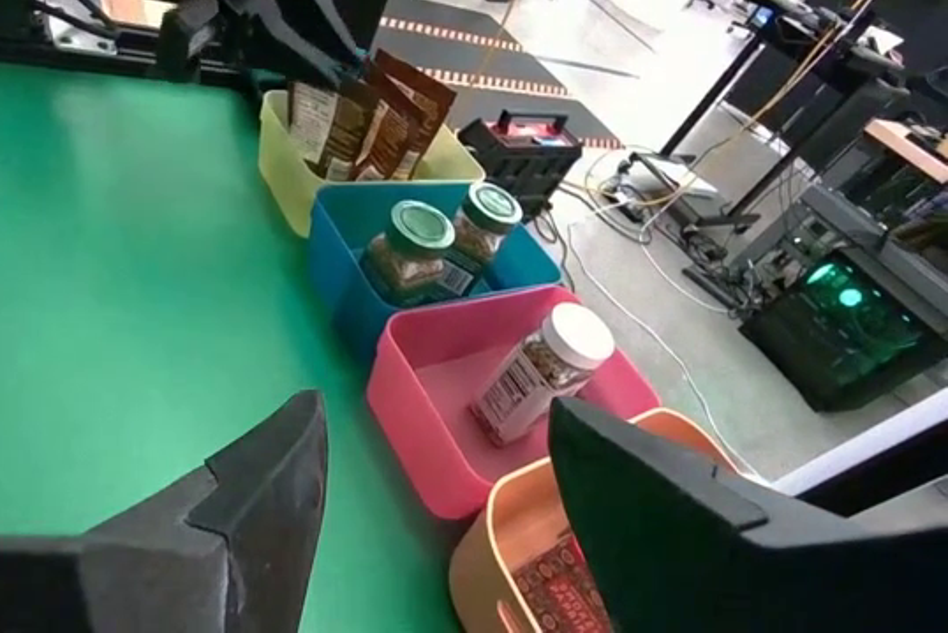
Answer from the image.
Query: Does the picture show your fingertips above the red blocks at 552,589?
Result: yes
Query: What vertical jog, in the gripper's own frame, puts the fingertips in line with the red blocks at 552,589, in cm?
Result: down by 19.2 cm
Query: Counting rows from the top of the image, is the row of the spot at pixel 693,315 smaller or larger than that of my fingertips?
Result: smaller
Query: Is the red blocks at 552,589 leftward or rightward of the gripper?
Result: right
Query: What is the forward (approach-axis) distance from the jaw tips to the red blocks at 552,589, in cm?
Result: 14.4 cm
